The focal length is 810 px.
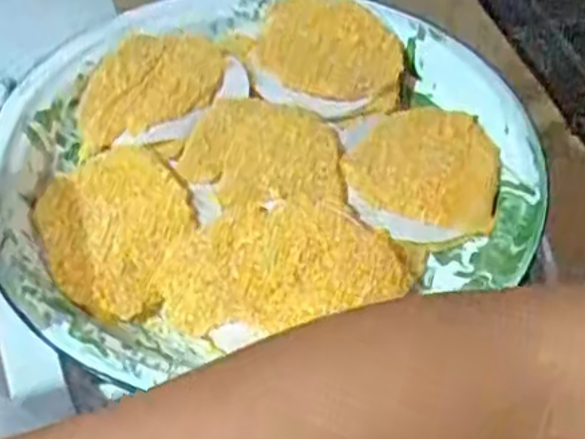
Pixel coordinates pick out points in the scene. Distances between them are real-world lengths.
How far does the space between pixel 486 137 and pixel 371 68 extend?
105 millimetres

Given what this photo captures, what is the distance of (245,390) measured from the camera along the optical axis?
0.255 metres

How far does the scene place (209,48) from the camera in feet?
2.152

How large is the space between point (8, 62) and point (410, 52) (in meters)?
1.199

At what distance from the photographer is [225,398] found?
0.253 metres

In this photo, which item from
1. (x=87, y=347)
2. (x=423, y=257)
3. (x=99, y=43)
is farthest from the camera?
(x=99, y=43)

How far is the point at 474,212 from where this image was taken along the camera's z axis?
0.554 meters

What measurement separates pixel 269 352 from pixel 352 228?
0.900ft

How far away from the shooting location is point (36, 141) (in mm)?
597

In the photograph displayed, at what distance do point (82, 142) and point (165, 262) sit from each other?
14.7cm

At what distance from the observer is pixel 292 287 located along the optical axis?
504 millimetres

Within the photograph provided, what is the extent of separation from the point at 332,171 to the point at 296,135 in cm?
4.1

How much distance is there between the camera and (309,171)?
0.567 meters

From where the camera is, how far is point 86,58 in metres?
0.635

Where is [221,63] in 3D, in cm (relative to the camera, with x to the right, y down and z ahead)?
(-5.5, -12.1, 63.4)

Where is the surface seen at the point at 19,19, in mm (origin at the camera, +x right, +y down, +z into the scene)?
(-525, -385, 1579)

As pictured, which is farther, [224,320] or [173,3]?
[173,3]

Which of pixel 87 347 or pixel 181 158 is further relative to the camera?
pixel 181 158

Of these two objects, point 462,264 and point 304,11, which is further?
point 304,11

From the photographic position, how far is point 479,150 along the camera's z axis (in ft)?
1.902

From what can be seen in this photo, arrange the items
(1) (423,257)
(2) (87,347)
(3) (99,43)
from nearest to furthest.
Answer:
(2) (87,347), (1) (423,257), (3) (99,43)

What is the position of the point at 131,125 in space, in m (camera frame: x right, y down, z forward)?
(-0.119, -0.070, 0.607)

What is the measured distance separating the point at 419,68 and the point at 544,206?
0.173 meters
